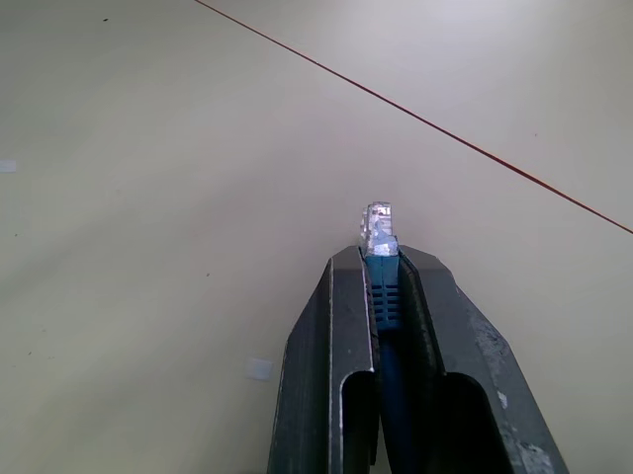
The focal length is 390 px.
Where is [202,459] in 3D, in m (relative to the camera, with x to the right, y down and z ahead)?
(-0.023, 0.048, 0.082)

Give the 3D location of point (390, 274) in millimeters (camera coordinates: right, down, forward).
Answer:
(17, 8, 85)

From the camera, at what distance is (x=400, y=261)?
0.281 feet

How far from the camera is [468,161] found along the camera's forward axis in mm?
130

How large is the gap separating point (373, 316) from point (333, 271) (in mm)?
14

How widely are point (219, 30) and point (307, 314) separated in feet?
0.514

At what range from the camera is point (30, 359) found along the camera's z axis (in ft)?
0.311

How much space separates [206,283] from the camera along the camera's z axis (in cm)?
10.5

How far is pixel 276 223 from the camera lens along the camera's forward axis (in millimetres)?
116

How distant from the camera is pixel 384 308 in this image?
0.081 meters

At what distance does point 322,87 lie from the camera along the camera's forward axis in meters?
0.153

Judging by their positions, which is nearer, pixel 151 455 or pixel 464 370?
pixel 464 370

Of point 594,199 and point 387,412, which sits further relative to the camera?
point 594,199

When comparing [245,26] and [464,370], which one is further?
[245,26]

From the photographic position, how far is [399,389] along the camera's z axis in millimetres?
70

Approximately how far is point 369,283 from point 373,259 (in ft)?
0.038

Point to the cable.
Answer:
(384, 296)

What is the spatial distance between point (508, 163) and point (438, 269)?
0.232ft
